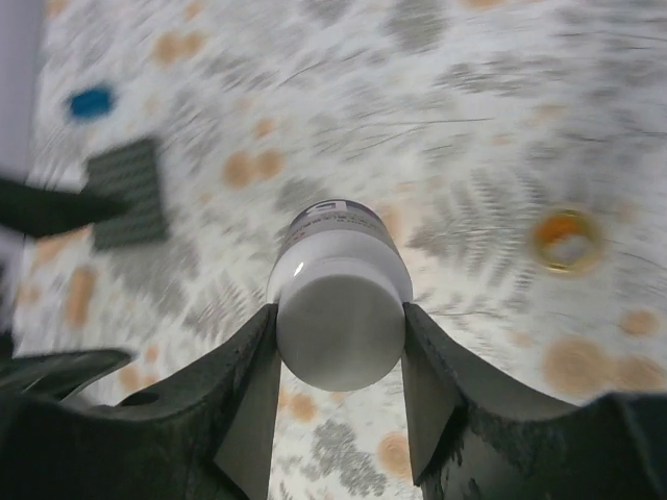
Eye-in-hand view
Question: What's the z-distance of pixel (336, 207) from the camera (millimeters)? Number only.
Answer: 176

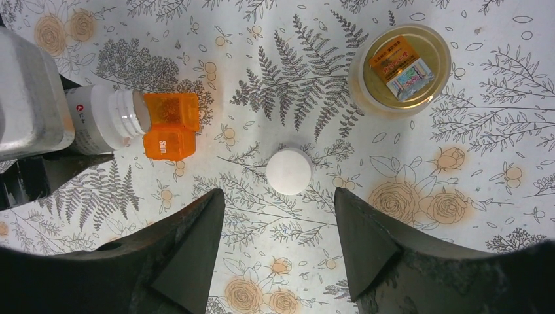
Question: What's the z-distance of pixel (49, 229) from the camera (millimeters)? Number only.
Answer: 333

